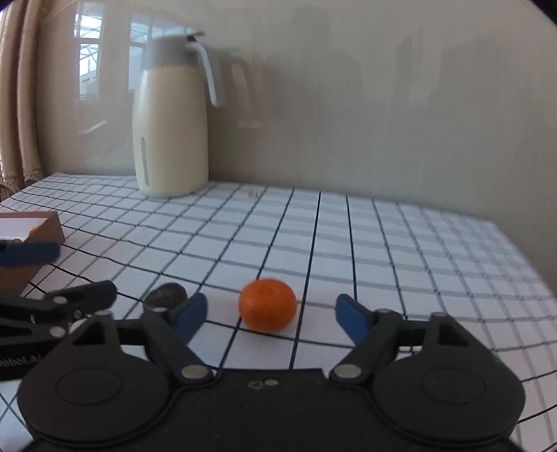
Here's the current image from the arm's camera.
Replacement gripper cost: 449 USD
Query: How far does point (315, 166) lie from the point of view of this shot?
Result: Roughly 444 mm from the viewpoint.
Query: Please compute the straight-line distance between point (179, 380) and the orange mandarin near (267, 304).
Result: ~124 mm
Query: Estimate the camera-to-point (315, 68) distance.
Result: The camera is 361 mm from point (315, 68).
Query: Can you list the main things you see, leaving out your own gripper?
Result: Orange fruit, small dark round object, pitcher, brown-edged box, tiled counter, curtain
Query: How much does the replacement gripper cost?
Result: The replacement gripper costs 449 USD.
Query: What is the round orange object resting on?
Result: The round orange object is resting on a white tiled surface with dark grout lines.
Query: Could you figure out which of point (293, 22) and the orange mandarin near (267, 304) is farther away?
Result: Farther: point (293, 22)
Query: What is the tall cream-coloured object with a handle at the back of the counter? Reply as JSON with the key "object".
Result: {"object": "jug"}
